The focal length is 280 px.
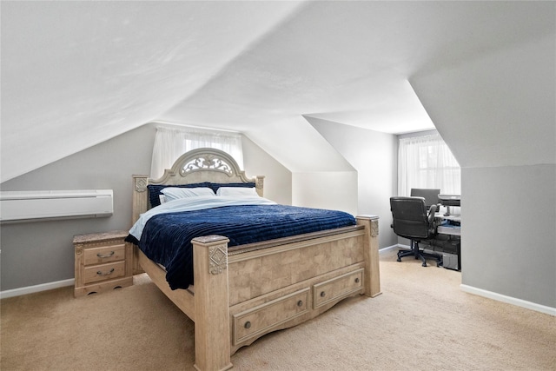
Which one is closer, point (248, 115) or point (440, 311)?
point (440, 311)

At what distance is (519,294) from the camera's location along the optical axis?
2801mm

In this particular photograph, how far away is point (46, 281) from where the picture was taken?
3.27 metres

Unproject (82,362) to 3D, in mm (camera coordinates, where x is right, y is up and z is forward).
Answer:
(-1358, -1229, 1953)

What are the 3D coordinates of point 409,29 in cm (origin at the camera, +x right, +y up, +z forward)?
(81, 96, 174)

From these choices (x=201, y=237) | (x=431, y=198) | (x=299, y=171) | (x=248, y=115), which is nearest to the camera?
(x=201, y=237)

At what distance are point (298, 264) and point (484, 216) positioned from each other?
2162mm

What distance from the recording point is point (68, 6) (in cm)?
57

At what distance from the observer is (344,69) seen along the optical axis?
7.76 ft

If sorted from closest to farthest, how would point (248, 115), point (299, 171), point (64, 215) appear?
point (64, 215)
point (248, 115)
point (299, 171)

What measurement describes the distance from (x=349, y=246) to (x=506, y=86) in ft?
6.20

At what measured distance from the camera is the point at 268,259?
7.40 feet

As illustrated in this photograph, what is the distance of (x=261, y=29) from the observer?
1688 mm

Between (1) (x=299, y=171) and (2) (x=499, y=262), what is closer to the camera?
(2) (x=499, y=262)

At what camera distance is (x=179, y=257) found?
6.53 feet

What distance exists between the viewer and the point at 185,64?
173 centimetres

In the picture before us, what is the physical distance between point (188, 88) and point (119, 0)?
1.98 metres

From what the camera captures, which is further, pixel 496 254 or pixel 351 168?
pixel 351 168

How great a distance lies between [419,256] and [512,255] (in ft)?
5.43

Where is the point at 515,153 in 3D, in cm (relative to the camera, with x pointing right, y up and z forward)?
(229, 31, 271)

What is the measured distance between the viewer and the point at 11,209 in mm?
2914

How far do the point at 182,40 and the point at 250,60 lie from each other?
1.00 meters

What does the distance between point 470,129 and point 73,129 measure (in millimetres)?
3420
